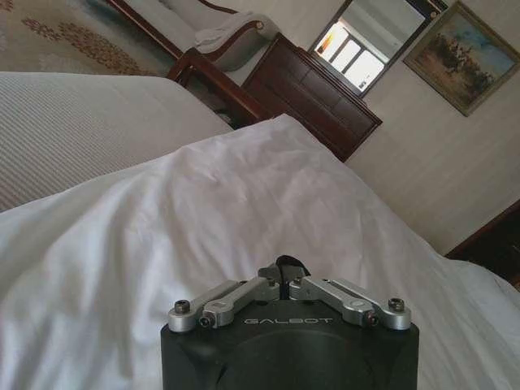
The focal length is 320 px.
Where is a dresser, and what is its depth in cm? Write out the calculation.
Pixel: (289, 83)
Edge pixels: (260, 58), (360, 142)
Size in the image = sqrt((360 - 260)^2 + (142 - 58)^2) = 131 px
Real size: about 113.4 cm
Depth = focal length * real size / size in the image = 320 * 113.4 / 131 = 277.0 cm
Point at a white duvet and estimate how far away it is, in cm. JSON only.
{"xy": [100, 256], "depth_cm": 28.9}
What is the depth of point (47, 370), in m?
0.21
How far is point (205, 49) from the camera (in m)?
2.60
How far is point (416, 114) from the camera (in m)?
3.06
